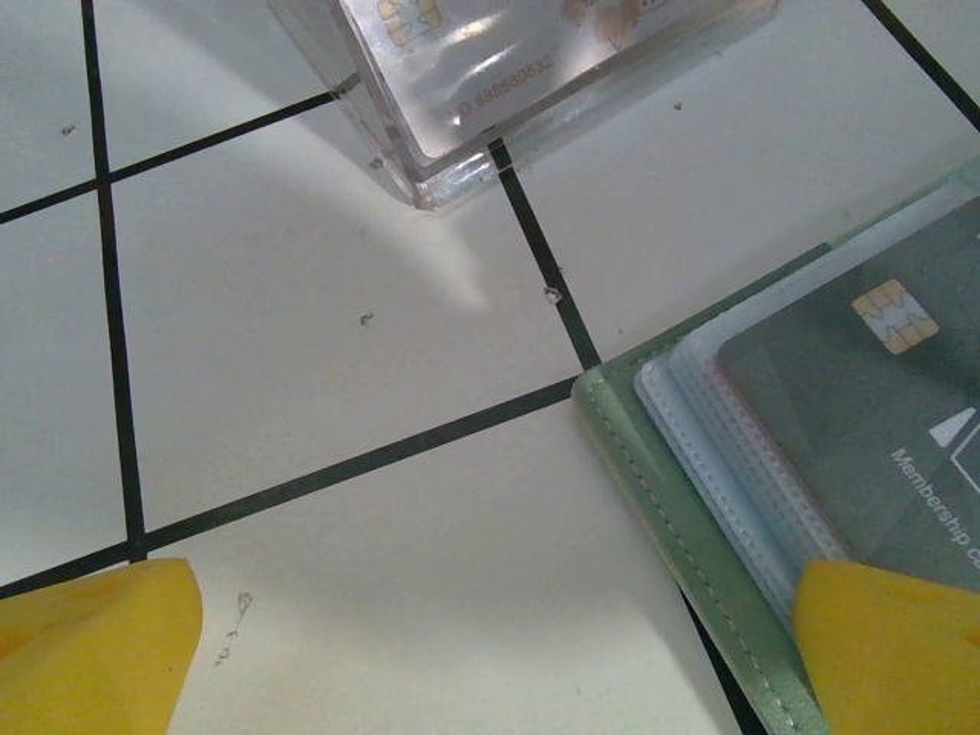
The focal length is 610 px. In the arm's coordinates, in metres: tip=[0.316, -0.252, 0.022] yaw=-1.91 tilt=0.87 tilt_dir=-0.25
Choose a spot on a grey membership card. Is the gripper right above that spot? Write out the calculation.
Grey membership card: pixel (881, 391)
Spot straight below the gripper: (505, 596)
Offset right in the image ≈ 0.063 m
Offset up in the image ≈ 0.030 m
Image right, in the arm's axes = (cos(yaw), sin(yaw)) = (cos(-1.91), sin(-1.91)) = (-0.333, -0.943)
Image up, in the arm's axes = (-sin(yaw), cos(yaw)) = (0.943, -0.333)
Move = offset right × image right + offset up × image up = 0.063 × (-0.333, -0.943) + 0.030 × (0.943, -0.333) = (0.007, -0.069) m
Goal = tip + move = (0.316, -0.252) + (0.007, -0.069) = (0.323, -0.321) m
Length of the move = √(0.007² + (-0.069)²) = 0.069 m
Lined up (within 0.02 m)? 0.069 ≥ 0.02, so no
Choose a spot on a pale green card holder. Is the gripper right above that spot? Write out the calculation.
Pale green card holder: pixel (697, 529)
Spot straight below the gripper: (505, 596)
Offset right in the image ≈ 0.034 m
Offset up in the image ≈ 0.010 m
Image right, in the arm's axes = (cos(yaw), sin(yaw)) = (cos(-1.91), sin(-1.91)) = (-0.333, -0.943)
Image up, in the arm's axes = (-sin(yaw), cos(yaw)) = (0.943, -0.333)
Move = offset right × image right + offset up × image up = 0.034 × (-0.333, -0.943) + 0.010 × (0.943, -0.333) = (-0.002, -0.035) m
Goal = tip + move = (0.316, -0.252) + (-0.002, -0.035) = (0.314, -0.287) m
Length of the move = √((-0.002)² + (-0.035)²) = 0.035 m
Lined up (within 0.02 m)? 0.035 ≥ 0.02, so no
